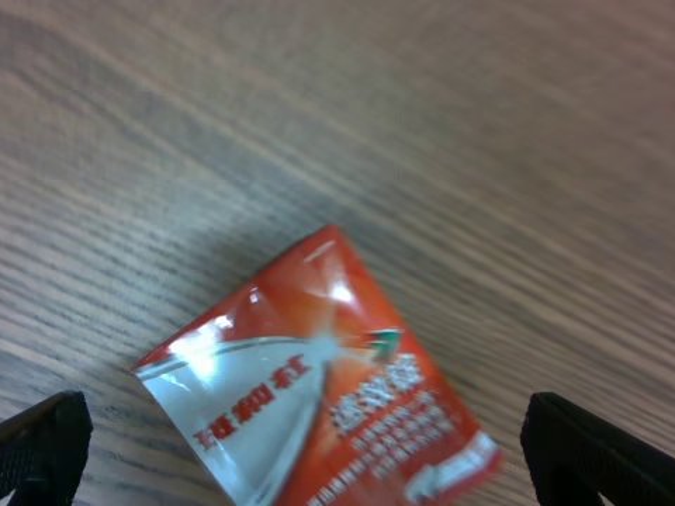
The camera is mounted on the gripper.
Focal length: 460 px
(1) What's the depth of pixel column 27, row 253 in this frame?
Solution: about 14.1 centimeters
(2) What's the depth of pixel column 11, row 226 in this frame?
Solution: about 14.1 centimeters
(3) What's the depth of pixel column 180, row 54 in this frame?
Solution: about 15.6 centimeters
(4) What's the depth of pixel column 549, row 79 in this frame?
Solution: about 18.8 centimeters
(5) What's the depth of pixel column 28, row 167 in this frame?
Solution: about 14.3 centimeters
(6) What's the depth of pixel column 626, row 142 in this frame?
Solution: about 19.4 centimeters
